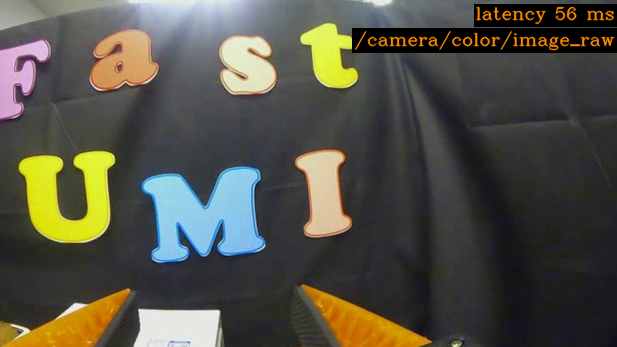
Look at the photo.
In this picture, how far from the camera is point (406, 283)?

Approximately 91.3 cm

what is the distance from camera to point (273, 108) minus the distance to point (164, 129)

Approximately 11.2 cm

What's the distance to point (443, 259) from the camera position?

Approximately 82.4 cm

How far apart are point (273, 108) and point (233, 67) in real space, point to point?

Approximately 18.1 cm

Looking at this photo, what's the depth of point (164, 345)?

Approximately 45.3 cm

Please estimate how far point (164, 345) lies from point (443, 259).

Approximately 77.5 cm

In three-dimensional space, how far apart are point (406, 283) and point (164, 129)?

Approximately 91.7 cm

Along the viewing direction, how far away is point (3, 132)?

Approximately 53.9 cm

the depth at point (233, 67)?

Approximately 81.6 cm

